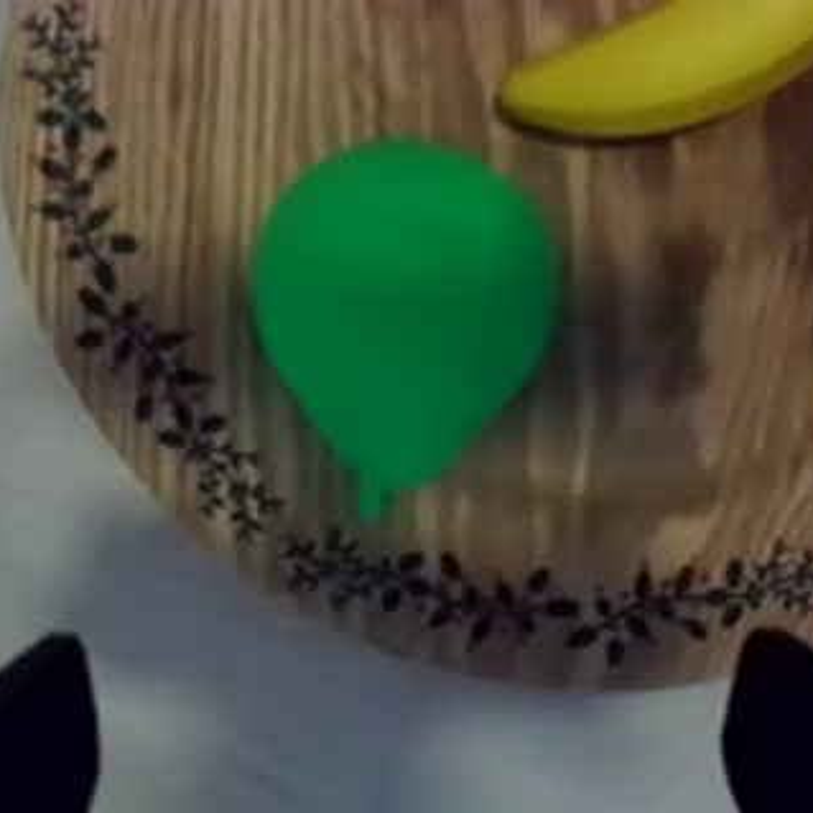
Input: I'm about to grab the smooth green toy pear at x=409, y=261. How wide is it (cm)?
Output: 6.9cm
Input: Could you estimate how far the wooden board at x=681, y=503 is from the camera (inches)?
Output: 10.6in
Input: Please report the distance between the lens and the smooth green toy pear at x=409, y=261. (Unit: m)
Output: 0.204m
